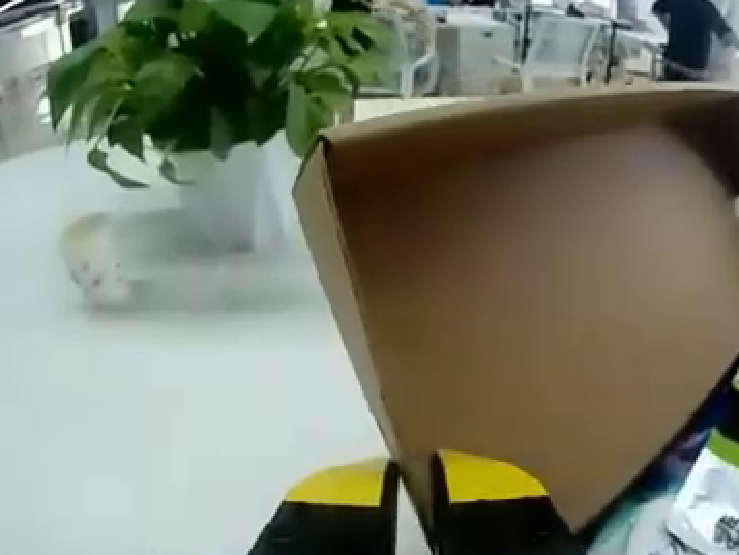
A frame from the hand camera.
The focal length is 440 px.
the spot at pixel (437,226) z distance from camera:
0.145 metres
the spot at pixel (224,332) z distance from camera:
0.374 metres
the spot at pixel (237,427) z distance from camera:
0.295 metres
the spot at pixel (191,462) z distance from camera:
0.270 metres
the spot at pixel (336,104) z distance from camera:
0.375 metres
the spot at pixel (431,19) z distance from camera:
2.680 metres
